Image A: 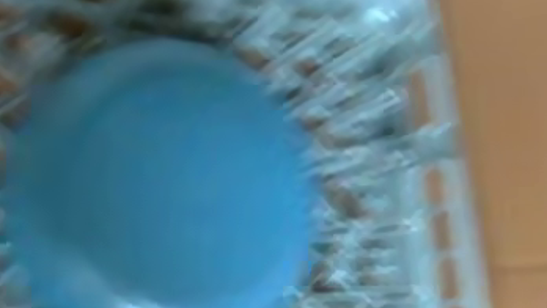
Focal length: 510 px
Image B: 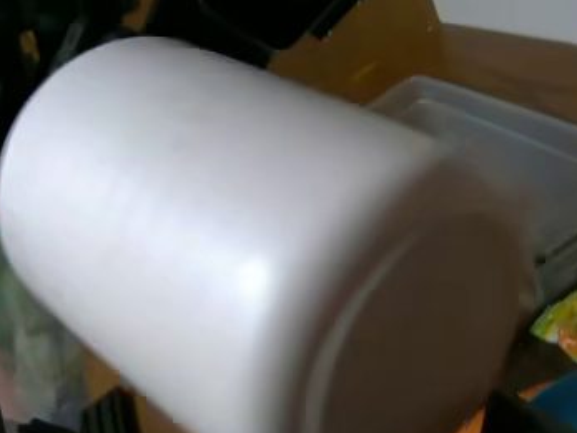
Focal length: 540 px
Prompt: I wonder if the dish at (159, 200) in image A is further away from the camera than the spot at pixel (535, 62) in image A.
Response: No

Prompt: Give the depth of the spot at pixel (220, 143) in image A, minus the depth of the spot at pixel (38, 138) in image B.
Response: 20.4 cm

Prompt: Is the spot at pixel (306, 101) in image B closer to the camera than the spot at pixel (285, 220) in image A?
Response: Yes

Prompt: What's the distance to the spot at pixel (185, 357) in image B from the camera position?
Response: Approx. 7.1 cm

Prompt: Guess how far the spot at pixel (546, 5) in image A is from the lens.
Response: Approx. 54.4 cm

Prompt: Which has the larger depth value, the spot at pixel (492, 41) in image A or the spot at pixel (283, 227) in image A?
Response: The spot at pixel (492, 41) in image A

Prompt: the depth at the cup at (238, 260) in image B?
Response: Approx. 6.8 cm

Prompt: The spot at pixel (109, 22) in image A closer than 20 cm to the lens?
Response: No

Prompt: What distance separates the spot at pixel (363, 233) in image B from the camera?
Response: Approx. 6.5 cm

